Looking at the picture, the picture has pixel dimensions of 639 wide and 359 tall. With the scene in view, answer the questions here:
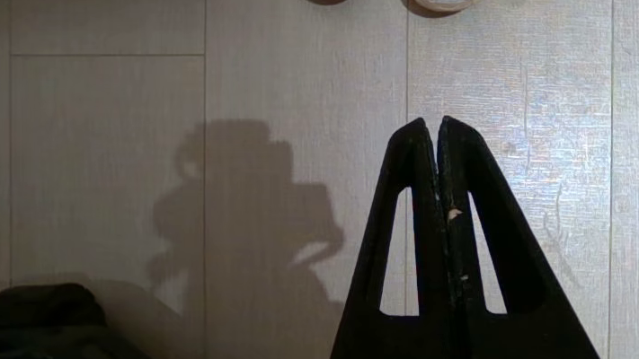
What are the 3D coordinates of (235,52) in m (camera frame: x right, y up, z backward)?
(-0.084, 0.130, -0.596)

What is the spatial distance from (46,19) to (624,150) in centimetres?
60.3

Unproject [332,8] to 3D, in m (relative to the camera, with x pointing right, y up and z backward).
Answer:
(0.014, 0.173, -0.579)

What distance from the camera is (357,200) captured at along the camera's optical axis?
58.6 cm

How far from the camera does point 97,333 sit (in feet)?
1.428

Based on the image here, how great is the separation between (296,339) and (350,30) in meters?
0.319

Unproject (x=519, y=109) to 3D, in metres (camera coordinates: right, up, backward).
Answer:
(0.199, 0.070, -0.557)

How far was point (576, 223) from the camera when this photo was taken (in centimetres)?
55.7

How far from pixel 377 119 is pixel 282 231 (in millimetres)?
149

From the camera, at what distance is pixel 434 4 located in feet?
1.728

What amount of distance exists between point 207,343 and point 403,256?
22.5 centimetres

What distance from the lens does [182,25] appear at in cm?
60.2

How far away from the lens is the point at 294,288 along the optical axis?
0.602m

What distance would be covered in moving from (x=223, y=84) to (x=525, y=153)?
1.024ft

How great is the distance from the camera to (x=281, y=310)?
606mm

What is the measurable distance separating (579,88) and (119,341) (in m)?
0.462

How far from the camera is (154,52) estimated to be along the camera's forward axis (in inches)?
23.95

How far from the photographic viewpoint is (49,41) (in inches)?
24.56
